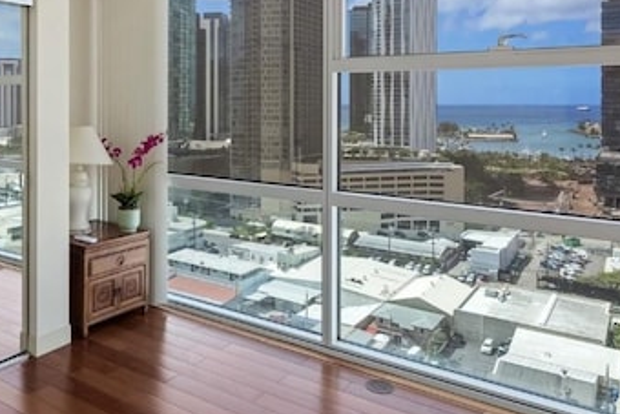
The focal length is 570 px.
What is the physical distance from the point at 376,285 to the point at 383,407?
2.59 ft

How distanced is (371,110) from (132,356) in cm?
210

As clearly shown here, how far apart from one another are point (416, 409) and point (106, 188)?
2.78 m

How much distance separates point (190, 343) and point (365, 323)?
1.13 meters

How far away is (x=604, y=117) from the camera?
3.01 meters

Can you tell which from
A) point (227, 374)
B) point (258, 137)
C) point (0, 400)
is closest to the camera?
point (0, 400)

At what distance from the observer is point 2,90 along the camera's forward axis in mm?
3094

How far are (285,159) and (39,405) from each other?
2.10 meters

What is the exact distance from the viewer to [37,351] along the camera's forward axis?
3285 mm

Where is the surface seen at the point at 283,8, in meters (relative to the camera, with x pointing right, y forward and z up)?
(-0.19, 3.75, 1.30)

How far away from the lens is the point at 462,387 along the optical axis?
3323 millimetres

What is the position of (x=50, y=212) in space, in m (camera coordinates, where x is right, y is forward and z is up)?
(-1.62, 3.33, -0.03)

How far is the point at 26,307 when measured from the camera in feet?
10.8

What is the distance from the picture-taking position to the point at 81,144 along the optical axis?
373cm

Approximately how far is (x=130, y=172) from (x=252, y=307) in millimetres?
1395

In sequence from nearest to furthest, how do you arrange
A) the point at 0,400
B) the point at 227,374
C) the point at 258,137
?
the point at 0,400 → the point at 227,374 → the point at 258,137

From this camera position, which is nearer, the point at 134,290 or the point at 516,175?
the point at 516,175

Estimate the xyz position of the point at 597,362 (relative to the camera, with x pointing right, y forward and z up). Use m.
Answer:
(1.38, 3.14, -0.77)

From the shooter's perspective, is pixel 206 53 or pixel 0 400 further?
pixel 206 53

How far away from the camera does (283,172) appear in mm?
3819

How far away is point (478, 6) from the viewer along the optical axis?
10.5 ft

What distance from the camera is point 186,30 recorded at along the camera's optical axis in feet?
13.4

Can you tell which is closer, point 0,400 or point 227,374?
point 0,400
